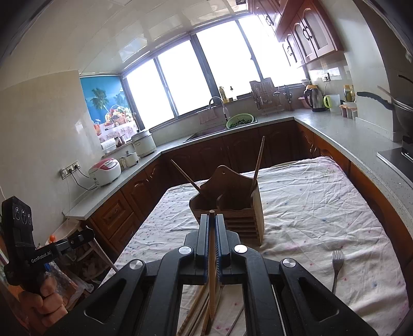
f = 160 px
Guess how far pixel 308,120 is from the lens. (in cm) Leave out the unit.

93.7

Please report the distance between the lens and the kettle @ 314,99. (in cm) Leave out the unit.

110.8

Is pixel 264,132 in front of the utensil holder @ 234,206, as seen from the camera? (yes/no)

no

Say whether pixel 206,137 is located less than 80 centimetres from the camera that shot this. (yes/no)

no

Distance of the kettle @ 314,99 relative to pixel 206,137? (in cm) Leave out the unit.

112.6

Order pixel 200,123 and pixel 98,270 by distance to the camera: which is closest?

pixel 98,270

